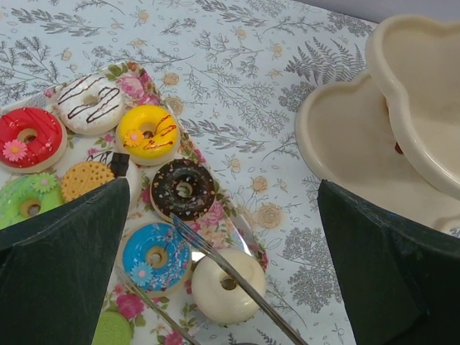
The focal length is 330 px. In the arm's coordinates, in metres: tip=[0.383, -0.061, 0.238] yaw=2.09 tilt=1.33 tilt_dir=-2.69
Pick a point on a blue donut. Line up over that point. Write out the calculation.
Blue donut: at (157, 254)
Where the gripper would land: (177, 247)
Offset right in the picture ~ -0.019 m
Offset up in the picture ~ -0.007 m
Picture right, in the arm's axes = (cos(yaw), sin(yaw)) = (cos(2.09), sin(2.09)) = (-0.496, 0.868)
Picture up, in the arm's axes = (-sin(yaw), cos(yaw)) = (-0.868, -0.496)
Move = offset right * picture right + offset up * picture up = -0.019 * (-0.496, 0.868) + (-0.007) * (-0.868, -0.496) = (0.015, -0.013) m
Goal = tip + move = (0.383, -0.061) + (0.015, -0.013) = (0.398, -0.074) m
Distance to move = sqrt(0.015**2 + (-0.013)**2) = 0.01985 m
Lined up before moving (within 0.02 m)? 0.01985 < 0.02, so yes
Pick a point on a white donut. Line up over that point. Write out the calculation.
White donut: at (90, 104)
Where the gripper would land: (177, 247)
Offset right in the picture ~ -0.104 m
Offset up in the picture ~ 0.146 m
Picture right, in the arm's axes = (cos(yaw), sin(yaw)) = (cos(2.09), sin(2.09)) = (-0.496, 0.868)
Picture up, in the arm's axes = (-sin(yaw), cos(yaw)) = (-0.868, -0.496)
Move = offset right * picture right + offset up * picture up = -0.104 * (-0.496, 0.868) + 0.146 * (-0.868, -0.496) = (-0.075, -0.163) m
Goal = tip + move = (0.383, -0.061) + (-0.075, -0.163) = (0.308, -0.224) m
Distance to move = sqrt((-0.075)**2 + (-0.163)**2) = 0.179 m
Lined up before moving (within 0.02 m)? 0.179 >= 0.02, so no
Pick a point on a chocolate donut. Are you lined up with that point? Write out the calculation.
Chocolate donut: at (179, 174)
Where the gripper would land: (177, 247)
Offset right in the picture ~ -0.004 m
Offset up in the picture ~ 0.074 m
Picture right, in the arm's axes = (cos(yaw), sin(yaw)) = (cos(2.09), sin(2.09)) = (-0.496, 0.868)
Picture up, in the arm's axes = (-sin(yaw), cos(yaw)) = (-0.868, -0.496)
Move = offset right * picture right + offset up * picture up = -0.004 * (-0.496, 0.868) + 0.074 * (-0.868, -0.496) = (-0.062, -0.040) m
Goal = tip + move = (0.383, -0.061) + (-0.062, -0.040) = (0.321, -0.101) m
Distance to move = sqrt((-0.062)**2 + (-0.040)**2) = 0.074 m
Lined up (within 0.02 m)? 0.074 >= 0.02, so no
